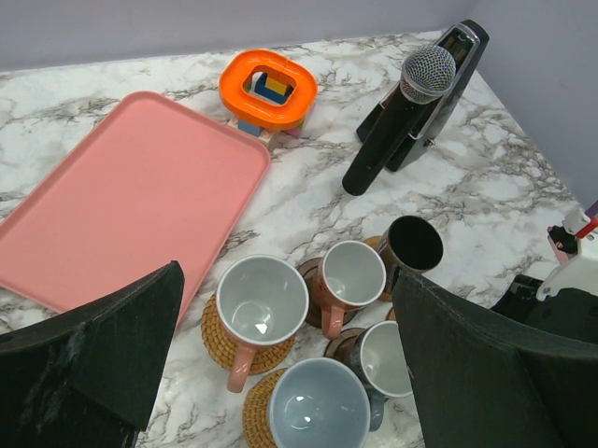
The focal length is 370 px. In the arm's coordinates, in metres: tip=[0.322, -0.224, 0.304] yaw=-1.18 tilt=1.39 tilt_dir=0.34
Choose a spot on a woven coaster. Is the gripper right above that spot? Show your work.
Woven coaster: at (220, 347)
Going straight down, the gripper lands at: (241, 356)
Gap right in the picture ≈ -0.016 m
Gap up in the picture ≈ 0.023 m
Picture right, in the arm's axes = (cos(yaw), sin(yaw)) = (cos(-1.18), sin(-1.18)) = (0.381, -0.925)
Picture up, in the arm's axes = (-sin(yaw), cos(yaw)) = (0.925, 0.381)
Move = gap right * picture right + gap up * picture up = -0.016 * (0.381, -0.925) + 0.023 * (0.925, 0.381) = (0.015, 0.024) m
Goal = tip + move = (0.322, -0.224) + (0.015, 0.024) = (0.337, -0.200) m
Distance to move = sqrt(0.015^2 + 0.024^2) = 0.028 m
Lined up (within 0.02 m)? 0.028 >= 0.02, so no
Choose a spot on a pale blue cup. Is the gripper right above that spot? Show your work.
Pale blue cup: at (319, 406)
Going straight down, the gripper lands at: (241, 356)
Gap right in the picture ≈ 0.082 m
Gap up in the picture ≈ -0.036 m
Picture right, in the arm's axes = (cos(yaw), sin(yaw)) = (cos(-1.18), sin(-1.18)) = (0.381, -0.925)
Picture up, in the arm's axes = (-sin(yaw), cos(yaw)) = (0.925, 0.381)
Move = gap right * picture right + gap up * picture up = 0.082 * (0.381, -0.925) + (-0.036) * (0.925, 0.381) = (-0.002, -0.090) m
Goal = tip + move = (0.322, -0.224) + (-0.002, -0.090) = (0.320, -0.314) m
Distance to move = sqrt((-0.002)^2 + (-0.090)^2) = 0.090 m
Lined up (within 0.02 m)? 0.090 >= 0.02, so no
